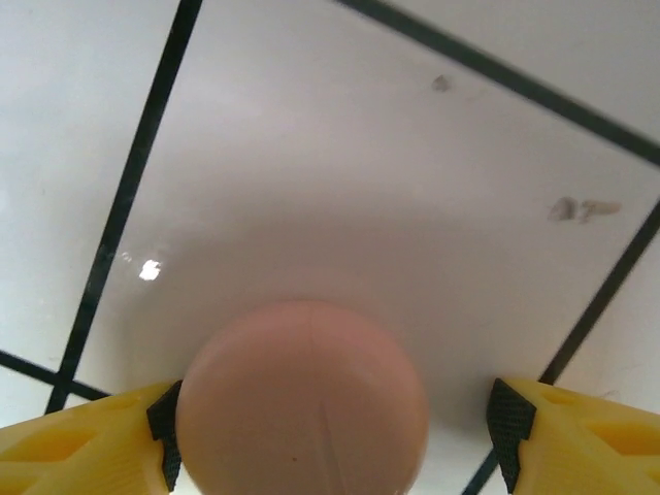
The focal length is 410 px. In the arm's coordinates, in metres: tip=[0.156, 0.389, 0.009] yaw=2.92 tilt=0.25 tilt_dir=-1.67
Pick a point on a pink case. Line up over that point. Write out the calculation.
Pink case: pixel (305, 392)
Spot straight below the gripper: (338, 402)
Error right in the image ≈ -0.005 m
Error up in the image ≈ 0.014 m
Image right, in the arm's axes = (cos(yaw), sin(yaw)) = (cos(2.92), sin(2.92)) = (-0.976, 0.220)
Image up, in the arm's axes = (-sin(yaw), cos(yaw)) = (-0.220, -0.976)
Move = error right × image right + error up × image up = -0.005 × (-0.976, 0.220) + 0.014 × (-0.220, -0.976) = (0.002, -0.015) m
New position = tip + move = (0.156, 0.389) + (0.002, -0.015) = (0.158, 0.374) m
Distance to move = √(0.002² + (-0.015)²) = 0.015 m
Already lined up (within 0.02 m)? 0.015 < 0.02, so yes
